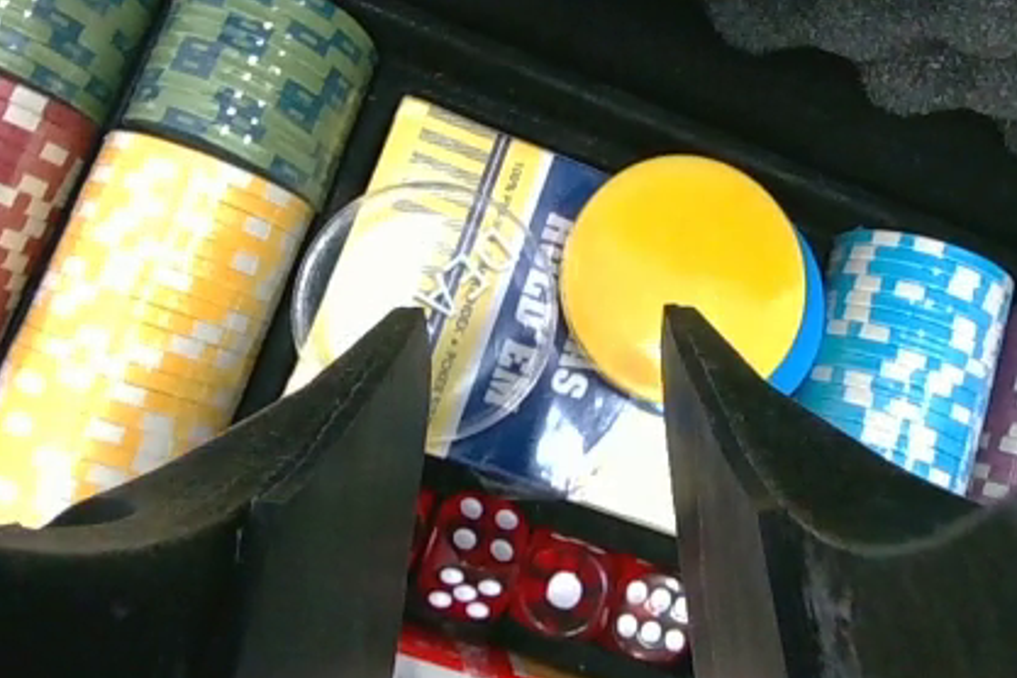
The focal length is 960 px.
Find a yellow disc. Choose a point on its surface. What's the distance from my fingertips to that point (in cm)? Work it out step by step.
Where the fingertips would meet: pixel (545, 334), depth ≈ 14.9 cm
Yellow disc: pixel (679, 228), depth ≈ 18.8 cm
Ahead = object depth − fingertip depth = 18.8 − 14.9 = 3.9 cm
Right of the fingertips ≈ 2.5 cm
Down from the fingertips ≈ -1.6 cm
Straight-line distance = √(ahead² + right² + down²) = √(3.9² + 2.5² + (-1.6)²) = 4.9 cm
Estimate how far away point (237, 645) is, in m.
0.06
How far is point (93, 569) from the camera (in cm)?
4.5
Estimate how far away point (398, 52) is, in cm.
19.1
